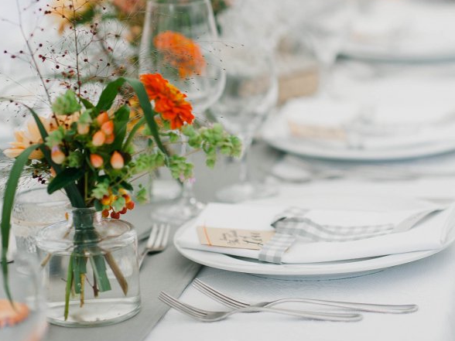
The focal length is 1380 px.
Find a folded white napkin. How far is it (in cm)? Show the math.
Position in the image: (331, 217)
Edge pixels: (179, 233), (452, 226)
Apparent size = sqrt((452 - 179)^2 + (233 - 226)^2) = 273 px
Real size ≈ 26.0 cm
Distance from the camera = focal length * real size / apparent size = 1380 * 26.0 / 273 = 131.4 cm
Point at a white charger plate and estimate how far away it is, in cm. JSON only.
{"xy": [308, 269], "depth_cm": 124.4}
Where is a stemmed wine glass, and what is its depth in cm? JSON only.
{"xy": [183, 68], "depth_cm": 132.4}
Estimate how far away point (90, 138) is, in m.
1.152
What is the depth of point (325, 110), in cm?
168.2
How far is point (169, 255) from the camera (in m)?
1.323
